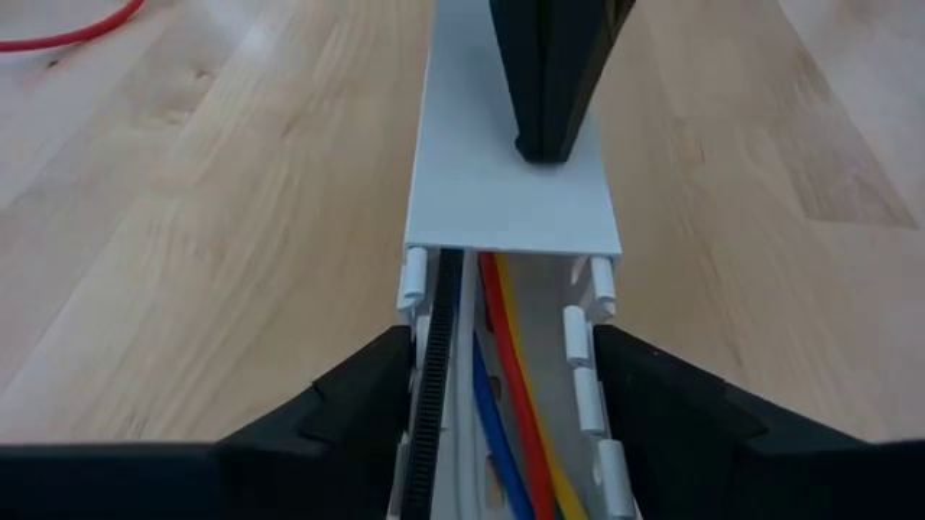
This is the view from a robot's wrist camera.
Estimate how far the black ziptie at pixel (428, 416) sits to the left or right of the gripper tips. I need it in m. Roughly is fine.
0.02 metres to the left.
